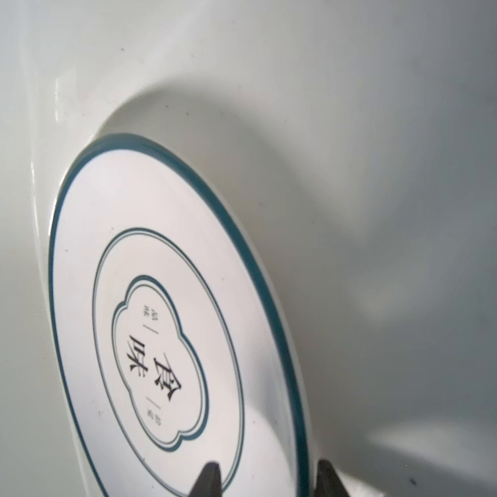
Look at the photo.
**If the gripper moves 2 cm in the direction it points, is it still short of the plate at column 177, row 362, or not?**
Yes

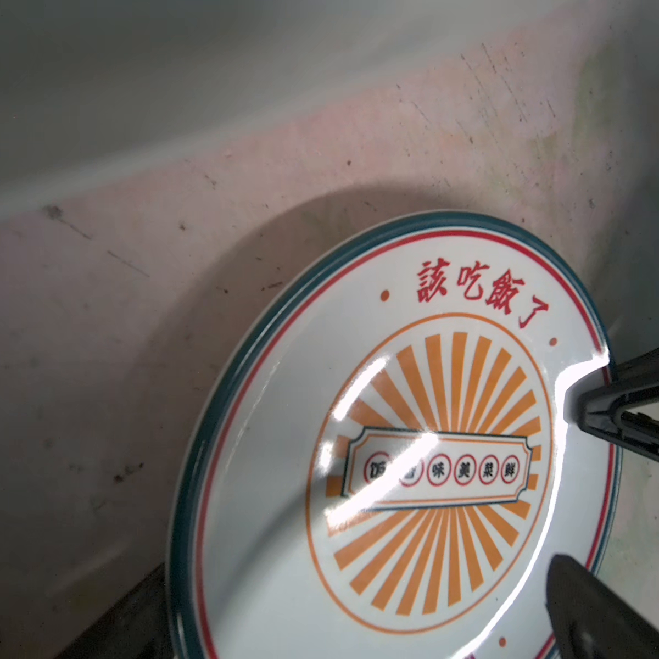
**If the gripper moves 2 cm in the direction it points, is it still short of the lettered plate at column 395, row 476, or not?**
Yes

